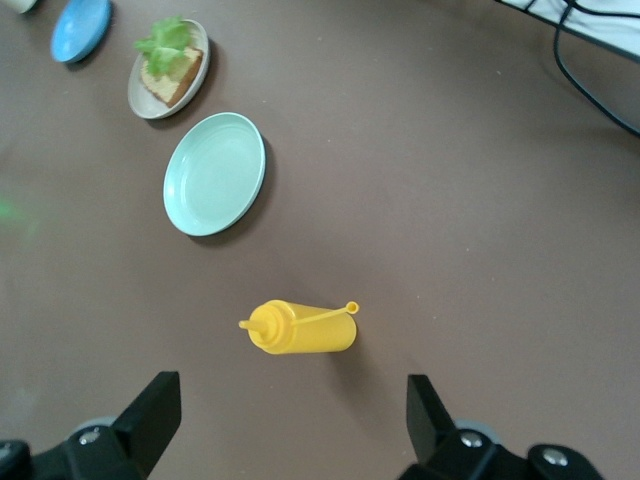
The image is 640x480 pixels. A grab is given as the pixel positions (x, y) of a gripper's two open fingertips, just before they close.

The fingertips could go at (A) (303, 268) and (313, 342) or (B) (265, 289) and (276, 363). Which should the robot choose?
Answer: B

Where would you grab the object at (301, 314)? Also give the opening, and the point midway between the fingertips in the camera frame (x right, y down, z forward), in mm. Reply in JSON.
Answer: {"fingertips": [[263, 287], [279, 362]], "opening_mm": 67, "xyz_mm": [-44, 72, 336]}

